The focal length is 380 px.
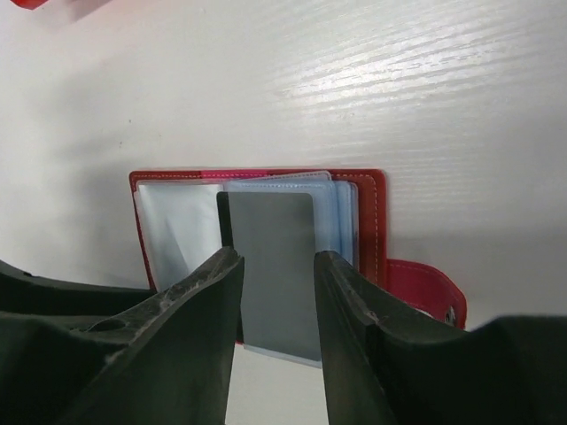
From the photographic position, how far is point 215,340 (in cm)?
9.7

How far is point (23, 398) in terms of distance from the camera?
3.1 cm

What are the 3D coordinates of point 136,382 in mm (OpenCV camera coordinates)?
(-20, 24, 53)

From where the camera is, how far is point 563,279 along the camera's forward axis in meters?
0.143

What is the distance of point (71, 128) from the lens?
10.61 inches

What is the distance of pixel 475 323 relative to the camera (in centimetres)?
16.3

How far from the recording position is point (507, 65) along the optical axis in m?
0.137

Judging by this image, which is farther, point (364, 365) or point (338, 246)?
point (338, 246)

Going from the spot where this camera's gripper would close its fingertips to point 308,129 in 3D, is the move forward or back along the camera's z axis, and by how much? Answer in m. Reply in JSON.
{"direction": "forward", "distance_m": 0.031}

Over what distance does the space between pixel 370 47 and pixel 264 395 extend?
7.95 inches

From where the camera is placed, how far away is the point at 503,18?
134 millimetres

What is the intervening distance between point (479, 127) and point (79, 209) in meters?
0.270

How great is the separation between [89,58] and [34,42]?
0.202 feet

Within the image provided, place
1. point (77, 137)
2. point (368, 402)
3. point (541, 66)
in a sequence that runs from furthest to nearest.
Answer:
point (77, 137) > point (541, 66) > point (368, 402)

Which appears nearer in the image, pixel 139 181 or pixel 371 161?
pixel 371 161

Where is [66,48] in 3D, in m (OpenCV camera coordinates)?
(-0.146, -0.110, 0.253)

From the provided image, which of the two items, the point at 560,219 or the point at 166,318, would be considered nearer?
the point at 166,318

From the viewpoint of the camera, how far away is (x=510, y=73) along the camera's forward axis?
0.449ft

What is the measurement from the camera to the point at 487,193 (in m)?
0.149

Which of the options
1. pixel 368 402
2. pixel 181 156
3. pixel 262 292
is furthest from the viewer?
pixel 181 156

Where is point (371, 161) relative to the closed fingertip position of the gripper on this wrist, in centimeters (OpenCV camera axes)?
(4.2, -4.0, 2.0)

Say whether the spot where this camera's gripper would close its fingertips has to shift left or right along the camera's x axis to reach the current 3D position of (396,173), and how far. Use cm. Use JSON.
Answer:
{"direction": "right", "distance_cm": 5.1}

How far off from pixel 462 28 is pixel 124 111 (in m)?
0.193

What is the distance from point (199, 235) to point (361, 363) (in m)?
0.168

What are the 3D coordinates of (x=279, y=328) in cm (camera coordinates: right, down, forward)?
(-0.2, 6.2, 20.3)

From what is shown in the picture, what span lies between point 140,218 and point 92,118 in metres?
0.076

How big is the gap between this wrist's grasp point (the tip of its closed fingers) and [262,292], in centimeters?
5.8
